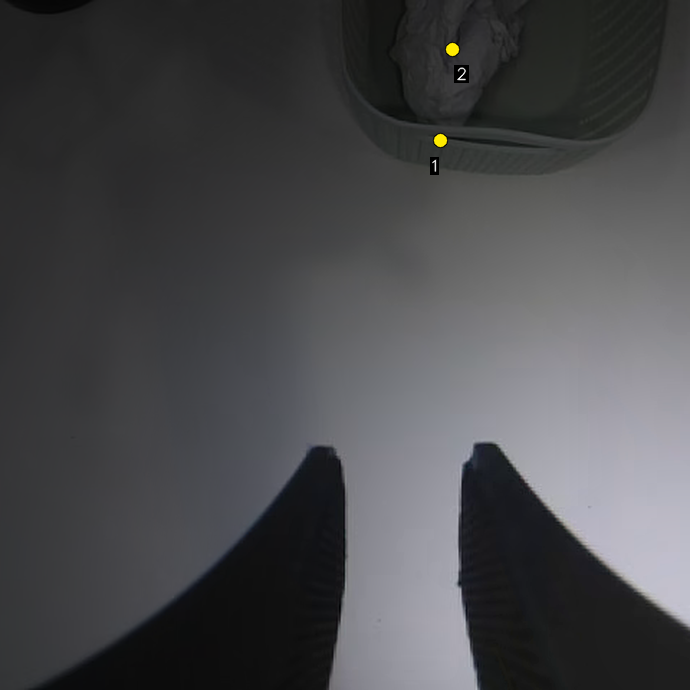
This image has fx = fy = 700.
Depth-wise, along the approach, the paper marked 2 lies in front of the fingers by 0.304 m.
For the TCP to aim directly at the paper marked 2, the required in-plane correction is 0.034 m right and 0.047 m up.
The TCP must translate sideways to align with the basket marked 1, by 0.024 m right.
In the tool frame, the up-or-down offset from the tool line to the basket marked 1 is 0.012 m up.
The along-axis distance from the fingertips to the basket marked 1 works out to 0.240 m.
